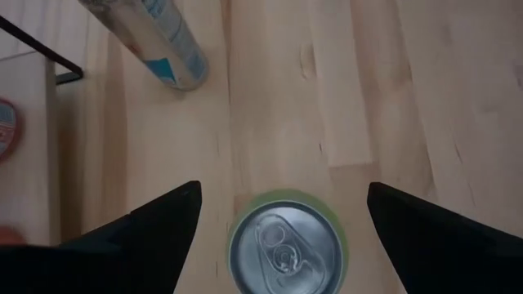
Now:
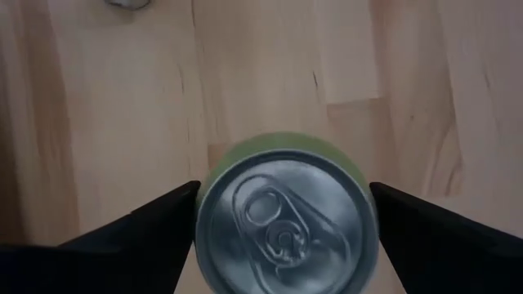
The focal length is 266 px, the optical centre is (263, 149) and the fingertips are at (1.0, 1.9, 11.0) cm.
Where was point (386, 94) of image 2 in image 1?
[377, 160]
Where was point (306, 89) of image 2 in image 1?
[313, 154]
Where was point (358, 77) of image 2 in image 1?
[354, 146]
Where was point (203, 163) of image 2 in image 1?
[229, 210]
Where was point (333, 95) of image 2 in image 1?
[334, 159]
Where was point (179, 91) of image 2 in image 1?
[215, 154]
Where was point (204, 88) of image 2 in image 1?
[234, 151]
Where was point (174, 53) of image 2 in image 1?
[213, 123]
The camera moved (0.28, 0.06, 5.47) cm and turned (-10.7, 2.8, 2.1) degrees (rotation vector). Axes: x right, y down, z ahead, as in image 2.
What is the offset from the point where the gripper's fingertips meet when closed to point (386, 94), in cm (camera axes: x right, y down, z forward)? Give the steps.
In image 1: (377, 160)
Lens distortion: small
Without the rotation = (377, 160) rotated by (10.7, -2.8, -2.1) degrees = (362, 106)
Shift in x = 362 - 386 = -24 px
Pixels from centre = 362 - 263 = 99 px
Depth = (focal length * move right - pixels from centre * move ahead) / shift = (266 * 0.28 - 99 * 5.47) / (-24) = (74.48 - 541.53) / (-24) = -467.05 / (-24) = 19.5 cm
Right of the camera ~ 9.2 cm
Down from the camera ~ -4.1 cm
Offset = (right, down, depth) - fingertips = (9.2, -4.1, 19.5) - (1.0, 1.9, 11.0) = (8.2, -6.0, 8.5) cm
Between the fingers? no
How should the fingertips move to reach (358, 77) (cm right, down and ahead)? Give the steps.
In image 1: (354, 146)
Lens distortion: small
Without the rotation = (354, 146) rotated by (10.7, -2.8, -2.1) degrees = (340, 93)
Shift in x = 340 - 358 = -18 px
Pixels from centre = 340 - 263 = 77 px
Depth = (focal length * move right - pixels from centre * move ahead) / shift = (266 * 0.28 - 77 * 5.47) / (-18) = (74.48 - 421.19) / (-18) = -346.71 / (-18) = 19.3 cm
Right of the camera = (x - centre x) * depth / focal length = (358 - 263) * 19.3 / 266 = 6.9 cm
Down from the camera = (y - centre y) * depth / focal length = (77 - 149) * 19.3 / 266 = -5.2 cm
Offset = (right, down, depth) - fingertips = (6.9, -5.2, 19.3) - (1.0, 1.9, 11.0) = (5.9, -7.1, 8.3) cm
Between the fingers? no
